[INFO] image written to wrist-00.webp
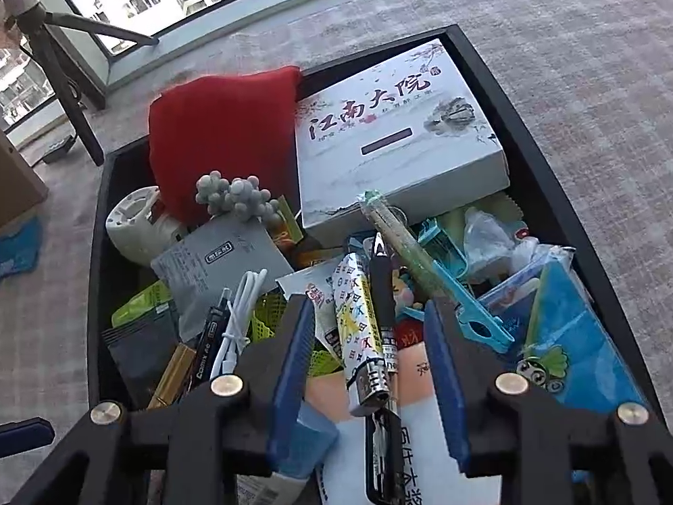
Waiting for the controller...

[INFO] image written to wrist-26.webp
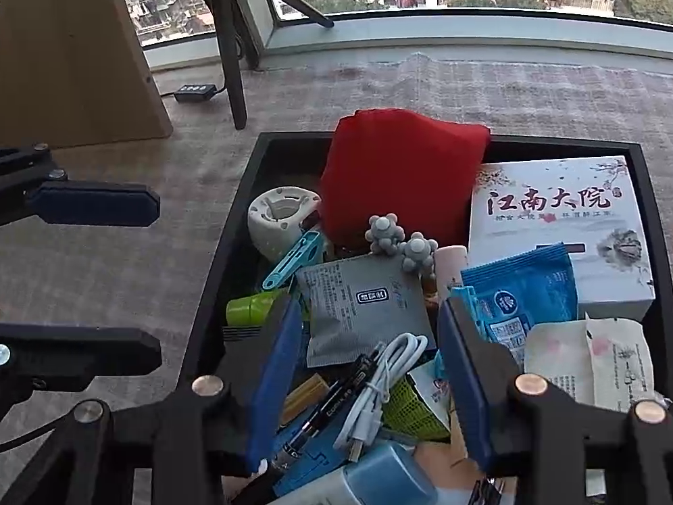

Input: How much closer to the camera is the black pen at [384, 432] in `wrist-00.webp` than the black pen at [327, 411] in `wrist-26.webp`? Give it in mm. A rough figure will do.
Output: 46 mm
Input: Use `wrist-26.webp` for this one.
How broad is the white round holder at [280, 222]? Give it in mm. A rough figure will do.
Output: 57 mm
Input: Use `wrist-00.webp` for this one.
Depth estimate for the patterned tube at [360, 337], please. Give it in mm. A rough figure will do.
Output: 168 mm
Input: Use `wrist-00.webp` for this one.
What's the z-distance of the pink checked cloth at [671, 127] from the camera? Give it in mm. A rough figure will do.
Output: 272 mm
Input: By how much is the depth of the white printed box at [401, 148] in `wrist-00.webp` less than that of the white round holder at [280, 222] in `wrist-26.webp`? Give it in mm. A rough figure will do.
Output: 42 mm
